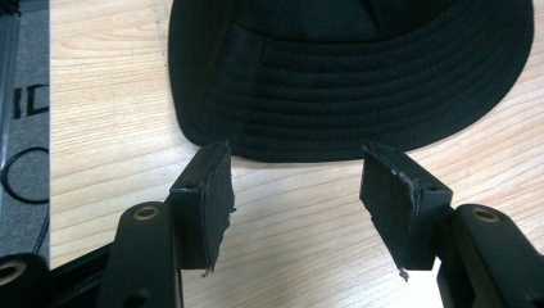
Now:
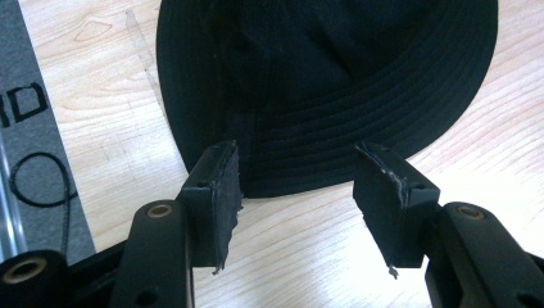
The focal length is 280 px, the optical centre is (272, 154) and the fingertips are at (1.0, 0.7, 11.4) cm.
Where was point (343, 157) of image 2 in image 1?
[356, 127]
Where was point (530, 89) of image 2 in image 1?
out of view
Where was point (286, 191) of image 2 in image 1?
[286, 158]
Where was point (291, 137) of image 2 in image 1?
[301, 88]
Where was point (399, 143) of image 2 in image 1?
[423, 124]
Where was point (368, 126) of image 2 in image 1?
[390, 96]
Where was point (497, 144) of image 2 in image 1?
[537, 144]
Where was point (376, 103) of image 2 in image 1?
[401, 71]
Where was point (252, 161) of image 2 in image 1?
[251, 105]
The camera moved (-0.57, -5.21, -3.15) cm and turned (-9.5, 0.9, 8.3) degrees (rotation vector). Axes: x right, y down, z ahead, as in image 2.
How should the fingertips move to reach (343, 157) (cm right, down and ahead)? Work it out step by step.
In image 1: (356, 127)
Lens distortion: small
With the camera's turn undone = (356, 127) rotated by (9.5, -0.9, -8.3) degrees = (346, 67)
Shift in y = 67 − 157 = -90 px
Pixels from centre = 67 − 154 = -87 px
Depth = (focal length × move down − pixels from centre × move ahead) ÷ shift = (280 × (-5.21) − (-87) × (-3.15)) ÷ (-90) = (-1458.8 − 274.05) ÷ (-90) = -1732.85 ÷ (-90) = 19.3 cm
Right of the camera = (x − centre x) × depth ÷ focal length = (343 − 272) × 19.3 ÷ 280 = 4.9 cm
Down from the camera = (y − centre y) × depth ÷ focal length = (157 − 154) × 19.3 ÷ 280 = 0.2 cm
From the fingertips = (right, down, depth) − fingertips = (4.9, 0.2, 19.3) − (1.0, 0.7, 11.4) = (3.9, -0.5, 7.9) cm
Would closing now pinch that exact spot? no
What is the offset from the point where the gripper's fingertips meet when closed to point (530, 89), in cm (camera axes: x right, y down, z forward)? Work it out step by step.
In image 1: out of view, so can't triangulate
Estimated depth ≈ 21.7 cm
Right of the camera ≈ 20.3 cm
Down from the camera ≈ -5.1 cm
From the fingertips = (right, down, depth) − fingertips = (20.3, -5.1, 21.7) − (1.0, 0.7, 11.4) = (19.3, -5.8, 10.3) cm
Would closing now pinch that exact spot? no
